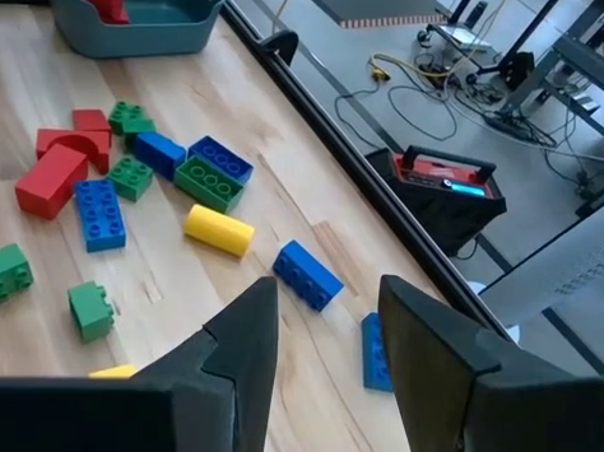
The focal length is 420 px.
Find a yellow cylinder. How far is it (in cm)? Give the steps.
Location: (210, 227)
Edge pixels: (188, 218), (248, 242)
Apparent span = sqrt((248 - 188)^2 + (242 - 218)^2) = 65 px
Real span ≈ 5.9 cm
Depth = focal length * real span / apparent span = 420 * 5.9 / 65 = 38.1 cm
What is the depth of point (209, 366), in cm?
6.3
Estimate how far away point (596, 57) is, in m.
2.539
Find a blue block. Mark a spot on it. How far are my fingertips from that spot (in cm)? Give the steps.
Where the fingertips would meet: at (325, 295), depth ≈ 10.9 cm
Blue block: at (298, 269), depth ≈ 37.7 cm
Forward = object depth - fingertip depth = 37.7 - 10.9 = 26.8 cm
Right of the fingertips ≈ 0.1 cm
Down from the fingertips ≈ 2.2 cm
Straight-line distance = sqrt(forward^2 + right^2 + down^2) = sqrt(26.8^2 + 0.1^2 + 2.2^2) = 26.9 cm
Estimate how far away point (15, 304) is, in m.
0.310
